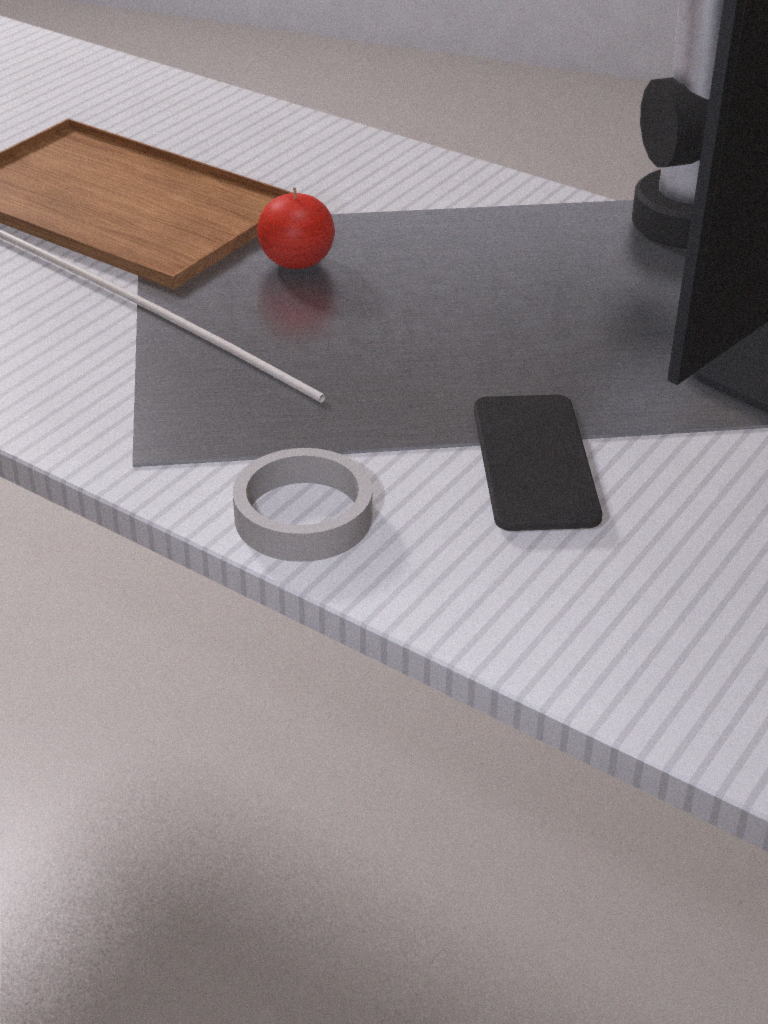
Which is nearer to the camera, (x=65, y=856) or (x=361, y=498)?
(x=361, y=498)

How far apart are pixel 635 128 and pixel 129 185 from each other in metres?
2.549

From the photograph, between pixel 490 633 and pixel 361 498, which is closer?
pixel 490 633

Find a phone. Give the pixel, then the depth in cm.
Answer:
(536, 463), 105.6 cm

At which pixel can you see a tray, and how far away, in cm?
(128, 202), 137.1 cm

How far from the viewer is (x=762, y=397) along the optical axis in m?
1.119

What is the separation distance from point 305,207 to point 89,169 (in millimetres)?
286

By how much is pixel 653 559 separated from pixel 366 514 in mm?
193

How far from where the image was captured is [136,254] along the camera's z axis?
4.250 feet

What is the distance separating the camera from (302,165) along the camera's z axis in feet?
4.742

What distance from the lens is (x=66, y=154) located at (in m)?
1.447

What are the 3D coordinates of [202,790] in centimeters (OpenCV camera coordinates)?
(-24.8, 38.0, 204.4)

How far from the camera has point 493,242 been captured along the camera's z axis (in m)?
1.322

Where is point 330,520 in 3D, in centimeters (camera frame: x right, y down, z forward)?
(-3.5, 0.6, 98.4)

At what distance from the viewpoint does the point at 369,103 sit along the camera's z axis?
3816 millimetres

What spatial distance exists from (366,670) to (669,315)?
3.625ft

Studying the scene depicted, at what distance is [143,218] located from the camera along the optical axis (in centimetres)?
134.7

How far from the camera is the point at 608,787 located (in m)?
2.053

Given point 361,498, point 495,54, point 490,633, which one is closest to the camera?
point 490,633
